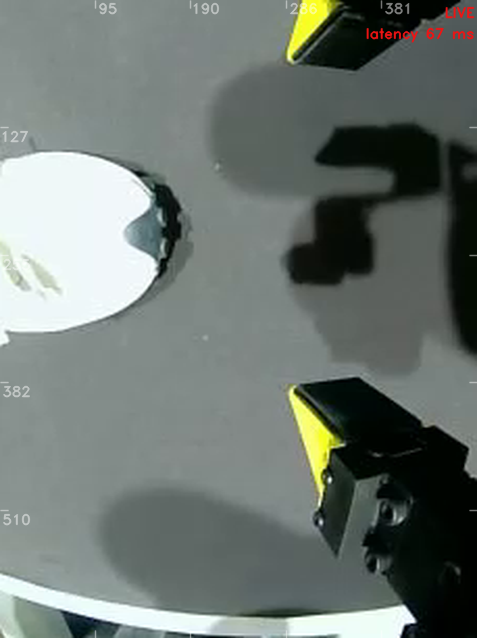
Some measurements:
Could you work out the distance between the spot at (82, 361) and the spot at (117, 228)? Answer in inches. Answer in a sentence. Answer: A string stretched from the spot at (82, 361) to the spot at (117, 228) would measure 4.5 inches.
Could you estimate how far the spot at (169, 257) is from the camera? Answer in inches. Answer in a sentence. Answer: The camera's distance to the spot at (169, 257) comes out to 10.0 inches.
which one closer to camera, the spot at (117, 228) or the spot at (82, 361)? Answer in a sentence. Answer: In the comparison between the spot at (117, 228) and the spot at (82, 361), the closer to the camera is the spot at (117, 228).
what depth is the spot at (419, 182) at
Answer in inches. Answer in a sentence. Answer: Along the camera's viewing axis, the spot at (419, 182) is 8.9 inches out.
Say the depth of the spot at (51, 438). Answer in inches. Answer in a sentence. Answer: In camera coordinates, the spot at (51, 438) has a depth of 11.8 inches.
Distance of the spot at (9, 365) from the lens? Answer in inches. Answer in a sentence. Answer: In this image, the depth of the spot at (9, 365) is roughly 11.4 inches.
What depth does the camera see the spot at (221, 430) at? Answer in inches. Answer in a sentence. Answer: Looking through the camera, the spot at (221, 430) is about 10.9 inches away.
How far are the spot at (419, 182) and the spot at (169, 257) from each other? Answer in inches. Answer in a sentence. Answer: The spot at (419, 182) and the spot at (169, 257) are 6.0 inches apart.
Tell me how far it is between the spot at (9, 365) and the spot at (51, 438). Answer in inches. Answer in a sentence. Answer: The distance separating the spot at (9, 365) and the spot at (51, 438) is roughly 2.5 inches.
